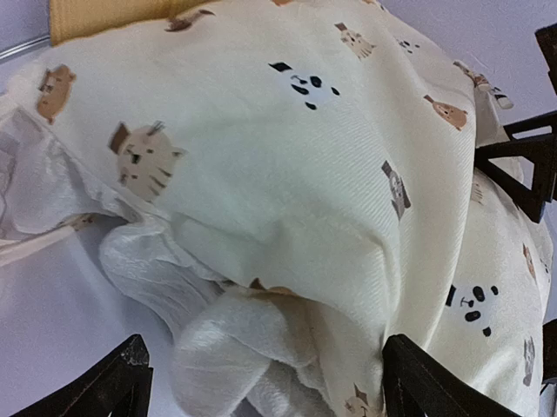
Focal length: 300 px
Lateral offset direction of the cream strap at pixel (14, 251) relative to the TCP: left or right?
Left.
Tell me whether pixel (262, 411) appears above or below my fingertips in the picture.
Below.
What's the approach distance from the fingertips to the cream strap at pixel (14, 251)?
Around 7.5 cm.
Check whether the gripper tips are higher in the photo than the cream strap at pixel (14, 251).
No.
